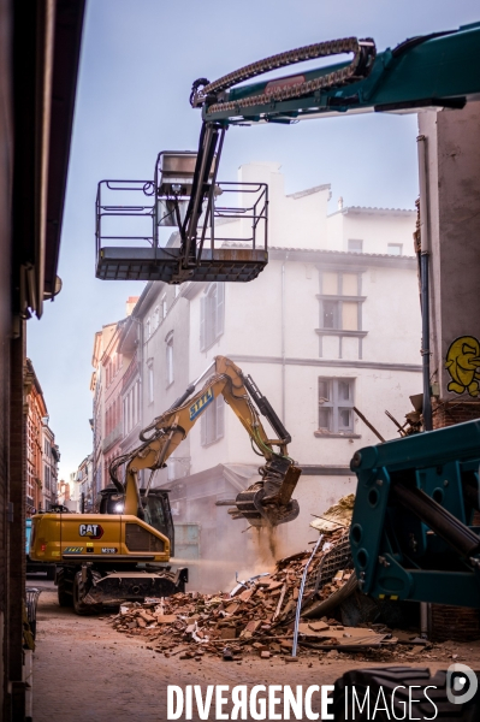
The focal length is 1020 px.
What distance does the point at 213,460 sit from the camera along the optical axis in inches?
1294

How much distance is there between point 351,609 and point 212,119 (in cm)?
836

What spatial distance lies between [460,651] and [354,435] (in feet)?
63.5

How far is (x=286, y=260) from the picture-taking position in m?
33.1

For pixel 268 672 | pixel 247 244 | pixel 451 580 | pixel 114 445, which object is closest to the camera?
pixel 451 580

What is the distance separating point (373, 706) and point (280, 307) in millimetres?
27077

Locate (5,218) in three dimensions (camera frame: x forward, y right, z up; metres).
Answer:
(6.42, -1.48, 0.90)

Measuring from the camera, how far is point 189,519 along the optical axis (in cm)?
3747

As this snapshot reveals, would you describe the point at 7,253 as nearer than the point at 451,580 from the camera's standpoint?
No

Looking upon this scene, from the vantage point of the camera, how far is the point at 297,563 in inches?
710

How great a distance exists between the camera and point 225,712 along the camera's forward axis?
9.95 m

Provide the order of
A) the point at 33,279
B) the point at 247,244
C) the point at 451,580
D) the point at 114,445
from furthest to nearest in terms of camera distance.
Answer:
the point at 114,445
the point at 247,244
the point at 33,279
the point at 451,580

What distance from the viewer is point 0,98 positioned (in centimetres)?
518

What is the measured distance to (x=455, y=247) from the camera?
15.2 m

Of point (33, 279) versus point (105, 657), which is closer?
point (33, 279)

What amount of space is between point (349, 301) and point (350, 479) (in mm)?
5924

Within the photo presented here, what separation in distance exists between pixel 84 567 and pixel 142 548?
132 centimetres

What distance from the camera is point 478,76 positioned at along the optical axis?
22.4ft

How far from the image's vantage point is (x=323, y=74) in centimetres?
810

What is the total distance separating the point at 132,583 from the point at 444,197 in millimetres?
9424

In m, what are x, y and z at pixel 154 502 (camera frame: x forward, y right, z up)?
(22.59, -1.89, -3.13)

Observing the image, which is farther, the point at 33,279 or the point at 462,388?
the point at 462,388

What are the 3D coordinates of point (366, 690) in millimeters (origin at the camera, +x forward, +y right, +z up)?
(6258, 775, -2018)
